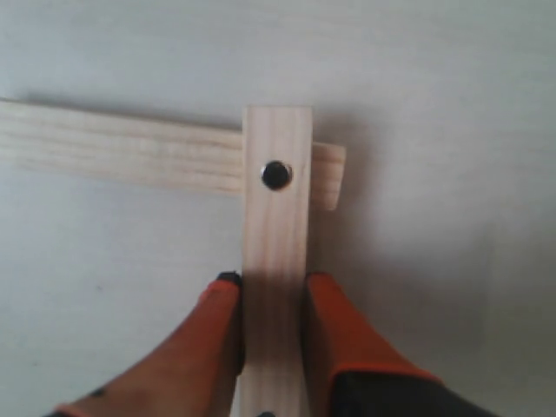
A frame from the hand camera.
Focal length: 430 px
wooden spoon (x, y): Not visible
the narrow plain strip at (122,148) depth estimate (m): 0.122
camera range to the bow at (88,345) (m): No bow visible
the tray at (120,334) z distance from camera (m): Not in view
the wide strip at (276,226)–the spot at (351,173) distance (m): 0.036
